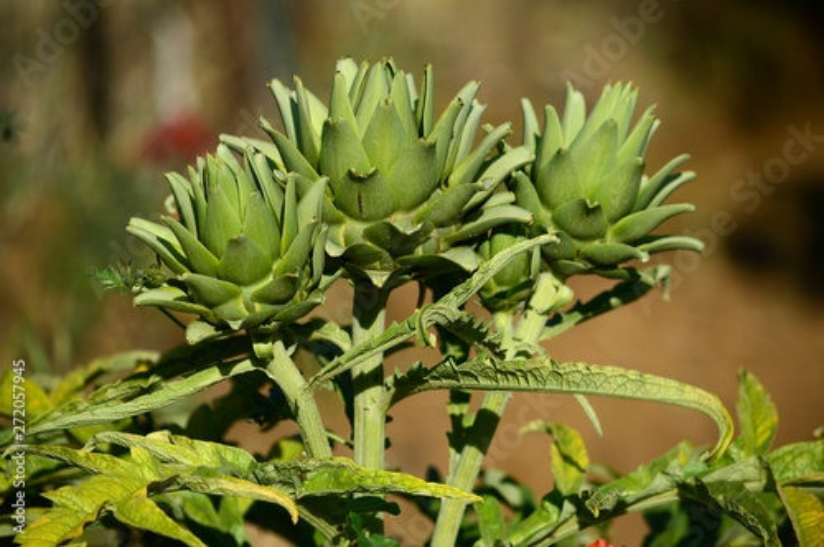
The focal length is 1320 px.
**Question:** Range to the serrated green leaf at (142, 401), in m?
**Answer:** I'd say 0.506 metres.

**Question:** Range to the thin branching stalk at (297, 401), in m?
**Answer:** I'd say 0.520 metres.

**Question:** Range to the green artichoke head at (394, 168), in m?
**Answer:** I'd say 0.500 metres.

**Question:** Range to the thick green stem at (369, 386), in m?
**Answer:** I'd say 0.536 metres.

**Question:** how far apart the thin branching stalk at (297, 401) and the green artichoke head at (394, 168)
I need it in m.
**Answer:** Looks like 0.100 metres.

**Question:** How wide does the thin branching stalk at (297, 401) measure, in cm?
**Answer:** Probably around 1.0 centimetres.

